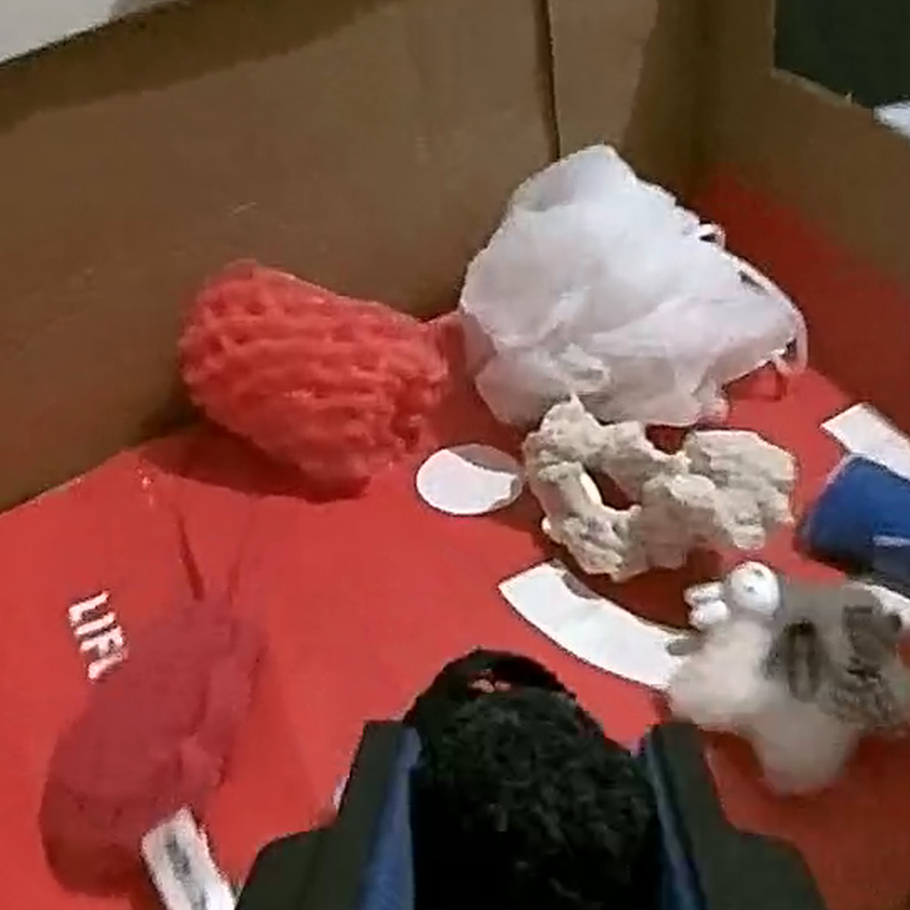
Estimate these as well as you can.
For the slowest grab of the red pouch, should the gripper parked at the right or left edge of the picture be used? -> right
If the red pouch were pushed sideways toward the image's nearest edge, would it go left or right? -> left
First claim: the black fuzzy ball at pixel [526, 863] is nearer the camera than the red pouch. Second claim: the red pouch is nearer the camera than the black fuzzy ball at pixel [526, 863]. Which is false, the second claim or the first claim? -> the second claim
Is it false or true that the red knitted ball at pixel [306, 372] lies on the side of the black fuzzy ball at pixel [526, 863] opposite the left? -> false
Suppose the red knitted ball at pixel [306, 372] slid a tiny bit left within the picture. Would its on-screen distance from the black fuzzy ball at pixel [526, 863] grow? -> yes
